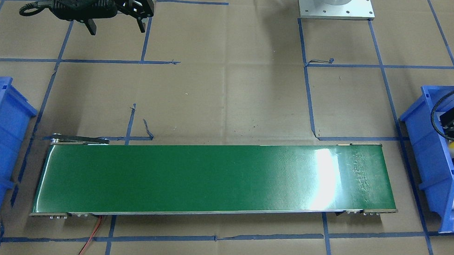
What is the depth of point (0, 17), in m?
1.023
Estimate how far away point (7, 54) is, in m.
0.952
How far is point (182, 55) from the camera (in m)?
0.981
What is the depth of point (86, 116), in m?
0.867
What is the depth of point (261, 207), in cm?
70.8
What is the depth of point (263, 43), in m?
1.026
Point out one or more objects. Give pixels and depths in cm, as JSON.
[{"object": "red black conveyor wire", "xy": [99, 218], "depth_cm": 73.3}]
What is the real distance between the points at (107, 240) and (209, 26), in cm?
65.4
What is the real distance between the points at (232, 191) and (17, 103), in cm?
56.6
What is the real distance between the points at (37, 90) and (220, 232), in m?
0.636
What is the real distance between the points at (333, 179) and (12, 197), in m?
0.746
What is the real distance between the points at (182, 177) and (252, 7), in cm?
62.2
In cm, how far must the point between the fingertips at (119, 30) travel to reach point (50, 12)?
17.7
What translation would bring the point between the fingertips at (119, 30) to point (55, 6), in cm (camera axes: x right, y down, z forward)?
-1.5, 0.0, -18.0
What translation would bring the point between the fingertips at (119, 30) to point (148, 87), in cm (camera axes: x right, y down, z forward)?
-3.8, 10.8, 29.6
